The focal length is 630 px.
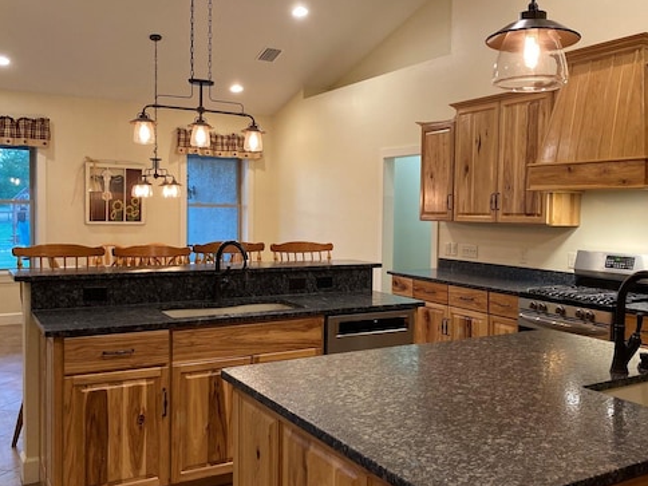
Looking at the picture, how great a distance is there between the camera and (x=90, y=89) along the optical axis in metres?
7.38

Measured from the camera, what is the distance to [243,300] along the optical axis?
3.54 meters

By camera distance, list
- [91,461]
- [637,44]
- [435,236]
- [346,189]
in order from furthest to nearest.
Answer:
[346,189] → [435,236] → [637,44] → [91,461]

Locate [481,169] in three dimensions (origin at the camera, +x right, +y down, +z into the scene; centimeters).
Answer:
(120, -56, 473)

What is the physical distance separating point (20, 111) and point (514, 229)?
568 cm

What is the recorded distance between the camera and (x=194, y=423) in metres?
2.97

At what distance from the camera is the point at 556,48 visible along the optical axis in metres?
1.92

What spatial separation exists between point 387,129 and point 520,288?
2.61 metres

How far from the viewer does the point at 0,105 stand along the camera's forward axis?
23.8 ft

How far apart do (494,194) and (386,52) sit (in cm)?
287

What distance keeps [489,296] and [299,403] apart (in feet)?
9.63

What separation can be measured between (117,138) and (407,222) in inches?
144

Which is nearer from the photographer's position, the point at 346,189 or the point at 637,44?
the point at 637,44

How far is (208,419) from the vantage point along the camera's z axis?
2992 millimetres

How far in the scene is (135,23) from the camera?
6052mm

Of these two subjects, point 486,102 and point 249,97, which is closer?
point 486,102

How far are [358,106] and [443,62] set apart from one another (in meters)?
1.37

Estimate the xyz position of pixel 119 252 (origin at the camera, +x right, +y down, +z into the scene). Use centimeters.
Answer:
(-138, 6, 436)

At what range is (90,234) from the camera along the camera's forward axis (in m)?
7.66

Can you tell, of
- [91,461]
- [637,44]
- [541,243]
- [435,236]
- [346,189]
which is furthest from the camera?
[346,189]

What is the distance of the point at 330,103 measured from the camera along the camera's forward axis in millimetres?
7202

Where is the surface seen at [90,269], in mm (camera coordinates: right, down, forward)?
(-1239, 142, 3434)

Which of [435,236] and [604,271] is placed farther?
[435,236]
